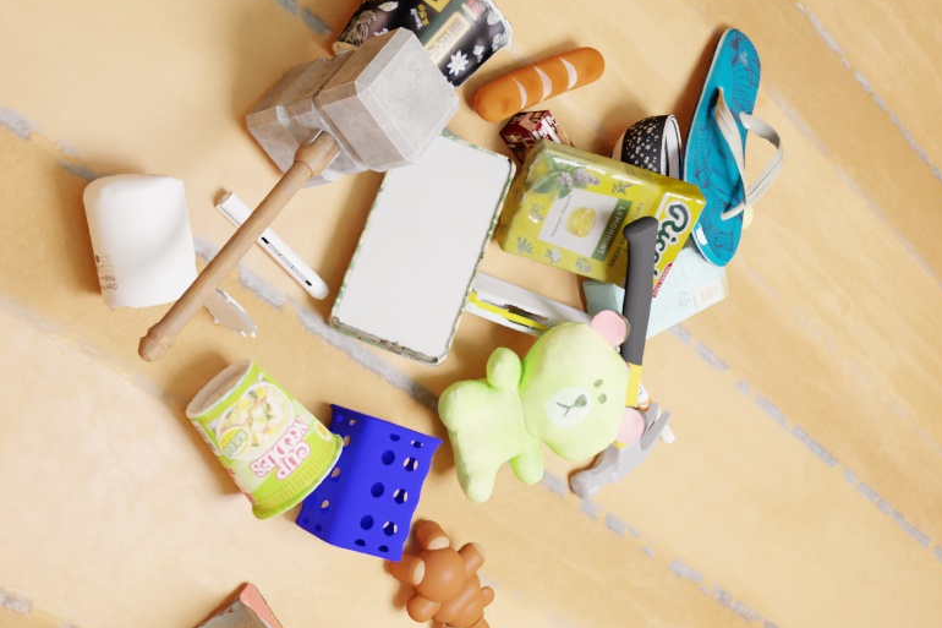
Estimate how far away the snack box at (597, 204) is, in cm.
111.1
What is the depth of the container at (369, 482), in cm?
101.0
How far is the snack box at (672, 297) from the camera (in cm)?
122.9
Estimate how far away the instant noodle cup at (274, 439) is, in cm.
94.7
